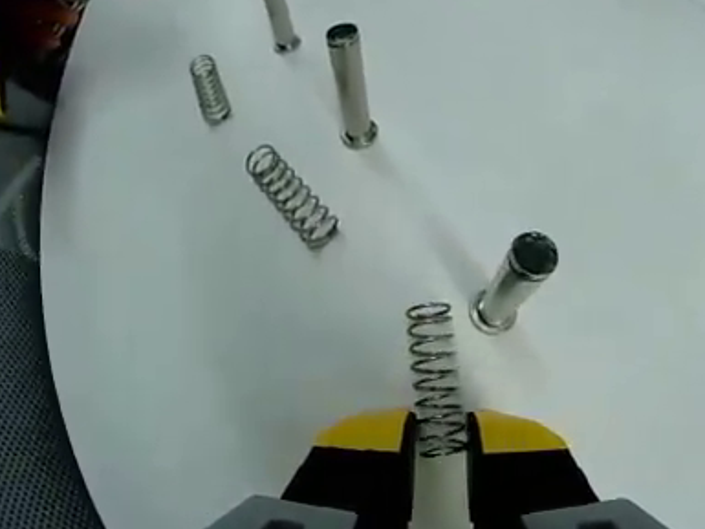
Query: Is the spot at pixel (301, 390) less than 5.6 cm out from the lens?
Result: no
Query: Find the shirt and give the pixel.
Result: not in frame
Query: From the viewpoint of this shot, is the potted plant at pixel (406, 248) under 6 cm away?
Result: no potted plant visible
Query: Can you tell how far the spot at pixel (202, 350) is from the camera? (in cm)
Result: 14.6 cm
